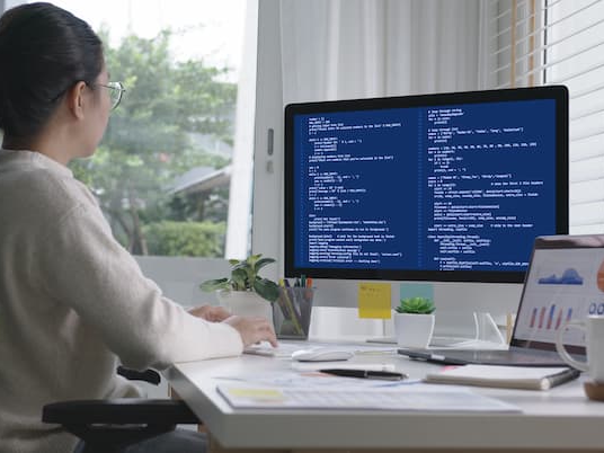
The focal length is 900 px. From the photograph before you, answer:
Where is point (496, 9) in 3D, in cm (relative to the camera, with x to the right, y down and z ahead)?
(64, -71, 294)

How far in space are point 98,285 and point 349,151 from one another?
89cm

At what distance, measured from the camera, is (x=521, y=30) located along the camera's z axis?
2785 mm

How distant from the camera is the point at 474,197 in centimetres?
188

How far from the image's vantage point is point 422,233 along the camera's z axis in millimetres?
1932

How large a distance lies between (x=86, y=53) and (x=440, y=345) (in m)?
0.91

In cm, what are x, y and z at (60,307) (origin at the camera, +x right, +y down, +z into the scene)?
(-36, 12, 136)

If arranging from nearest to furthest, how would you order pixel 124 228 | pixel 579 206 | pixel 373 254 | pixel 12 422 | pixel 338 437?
pixel 338 437 → pixel 12 422 → pixel 373 254 → pixel 579 206 → pixel 124 228

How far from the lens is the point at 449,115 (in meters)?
1.91

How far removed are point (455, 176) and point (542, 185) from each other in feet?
0.60

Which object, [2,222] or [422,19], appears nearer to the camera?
[2,222]

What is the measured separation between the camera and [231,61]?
11.4ft

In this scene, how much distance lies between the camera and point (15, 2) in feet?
10.1

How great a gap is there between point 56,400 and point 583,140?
167cm

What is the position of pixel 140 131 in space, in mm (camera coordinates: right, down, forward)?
(-695, -409, 3877)

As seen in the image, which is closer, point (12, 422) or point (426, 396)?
point (426, 396)

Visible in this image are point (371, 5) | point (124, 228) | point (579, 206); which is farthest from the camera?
point (124, 228)

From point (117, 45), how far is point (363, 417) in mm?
3096

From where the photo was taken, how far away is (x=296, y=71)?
291 cm

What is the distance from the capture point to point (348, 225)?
2003mm

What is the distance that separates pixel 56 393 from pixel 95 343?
0.10m

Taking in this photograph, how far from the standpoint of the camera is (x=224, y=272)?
9.92 feet

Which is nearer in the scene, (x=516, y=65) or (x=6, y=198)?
(x=6, y=198)
